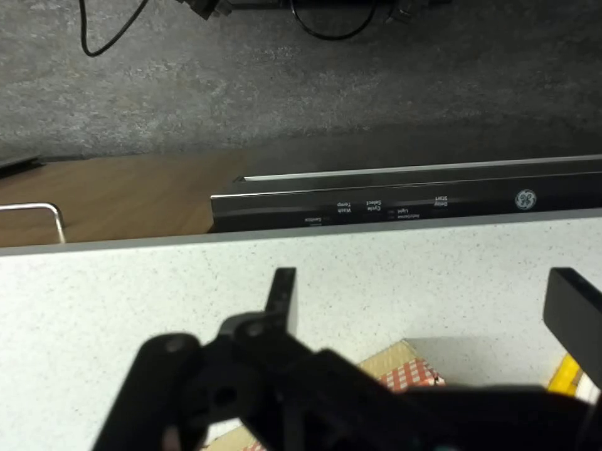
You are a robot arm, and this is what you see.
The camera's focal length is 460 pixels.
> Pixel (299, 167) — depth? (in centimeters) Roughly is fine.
58
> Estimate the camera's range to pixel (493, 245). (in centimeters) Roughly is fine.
39
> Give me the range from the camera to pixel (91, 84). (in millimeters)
1187
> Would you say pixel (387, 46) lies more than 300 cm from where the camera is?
no
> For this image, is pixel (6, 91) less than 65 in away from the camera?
yes
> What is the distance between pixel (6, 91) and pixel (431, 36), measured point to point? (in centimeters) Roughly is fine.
107
